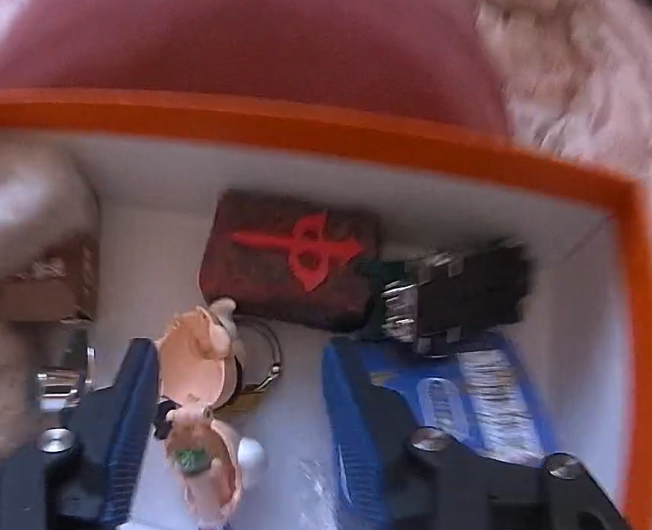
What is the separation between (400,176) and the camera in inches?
5.71

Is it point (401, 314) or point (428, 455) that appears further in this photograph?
point (401, 314)

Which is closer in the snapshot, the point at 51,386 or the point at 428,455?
the point at 428,455

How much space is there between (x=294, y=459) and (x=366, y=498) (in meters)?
0.080

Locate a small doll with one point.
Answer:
(205,398)

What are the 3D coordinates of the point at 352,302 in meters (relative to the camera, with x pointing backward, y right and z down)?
(-0.148, 0.009, 0.012)

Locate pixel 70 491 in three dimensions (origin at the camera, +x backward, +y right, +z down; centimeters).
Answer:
(-6.1, -3.9, 3.9)

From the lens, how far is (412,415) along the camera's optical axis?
0.293ft

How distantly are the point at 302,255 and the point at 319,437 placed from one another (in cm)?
6.3

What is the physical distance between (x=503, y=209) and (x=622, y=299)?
0.052 metres

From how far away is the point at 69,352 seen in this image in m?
0.144

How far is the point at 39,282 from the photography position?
5.62 inches

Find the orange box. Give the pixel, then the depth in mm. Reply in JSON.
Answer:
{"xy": [314, 129], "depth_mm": 133}

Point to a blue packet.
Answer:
[451,406]

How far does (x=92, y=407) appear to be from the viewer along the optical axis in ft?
0.264

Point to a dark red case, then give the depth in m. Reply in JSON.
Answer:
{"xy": [291, 262], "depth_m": 0.151}

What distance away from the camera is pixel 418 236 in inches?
6.70

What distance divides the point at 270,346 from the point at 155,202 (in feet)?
0.235

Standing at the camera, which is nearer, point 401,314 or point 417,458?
point 417,458

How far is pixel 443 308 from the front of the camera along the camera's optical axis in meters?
0.145

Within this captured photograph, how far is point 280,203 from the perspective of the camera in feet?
0.523
